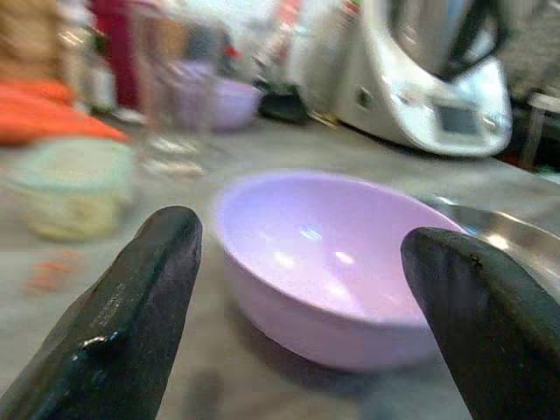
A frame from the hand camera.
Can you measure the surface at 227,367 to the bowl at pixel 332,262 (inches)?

roughly 4.0 inches

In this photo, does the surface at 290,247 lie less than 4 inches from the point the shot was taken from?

no

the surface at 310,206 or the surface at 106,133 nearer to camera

the surface at 310,206

